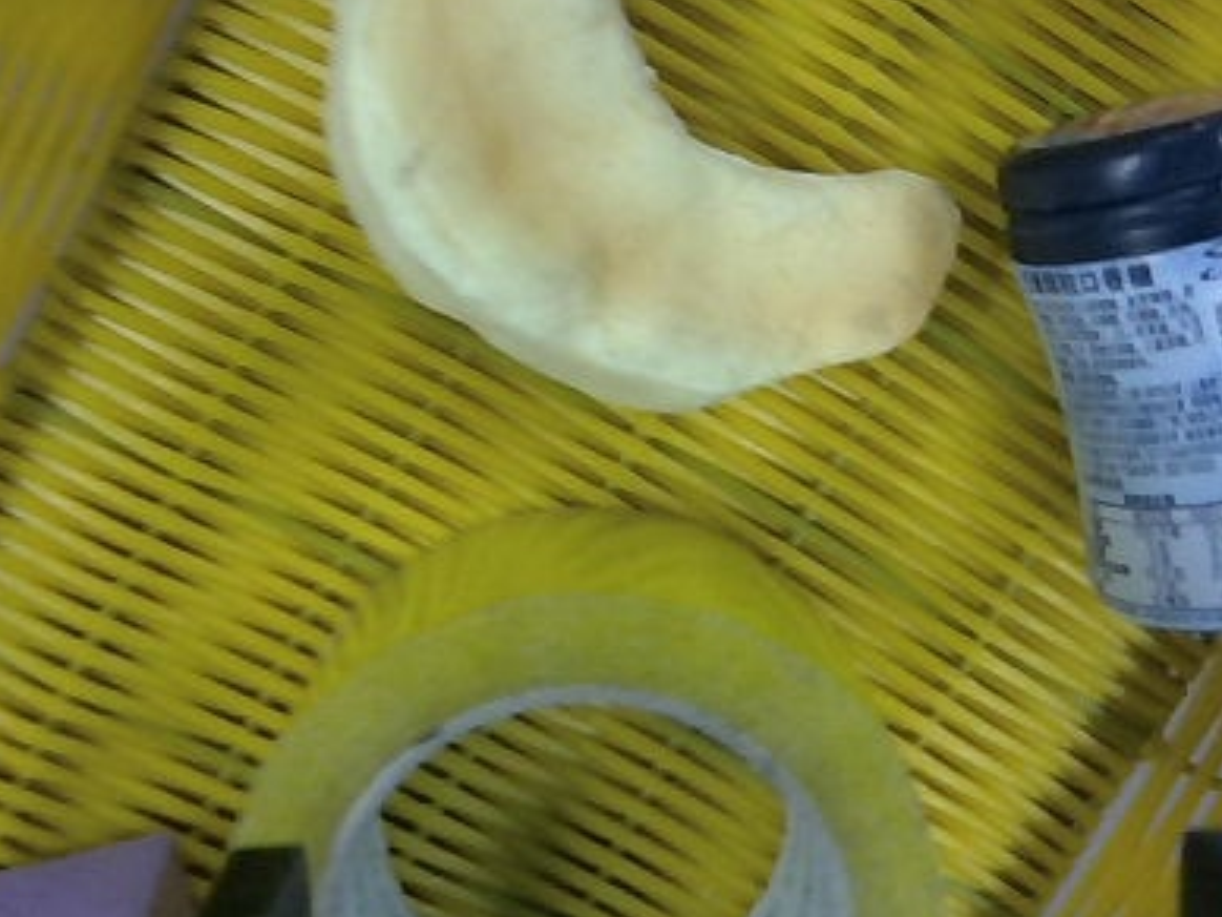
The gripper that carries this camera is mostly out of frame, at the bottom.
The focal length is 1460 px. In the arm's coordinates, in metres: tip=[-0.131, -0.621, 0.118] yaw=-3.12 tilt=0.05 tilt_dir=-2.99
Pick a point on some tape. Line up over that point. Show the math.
Tape: at (562, 609)
Going straight down, the gripper lands at: (695, 714)
Offset right in the picture ≈ -0.019 m
Offset up in the picture ≈ 0.014 m
Picture right, in the arm's axes = (cos(yaw), sin(yaw)) = (cos(-3.12), sin(-3.12)) = (-1.000, -0.022)
Picture up, in the arm's axes = (-sin(yaw), cos(yaw)) = (0.022, -1.000)
Move = offset right × picture right + offset up × picture up = -0.019 × (-1.000, -0.022) + 0.014 × (0.022, -1.000) = (0.019, -0.014) m
New position = tip + move = (-0.131, -0.621) + (0.019, -0.014) = (-0.112, -0.635) m
Length of the move = √(0.019² + (-0.014)²) = 0.024 m
Lined up before the move (within 0.02 m)? 0.024 ≥ 0.02, so no
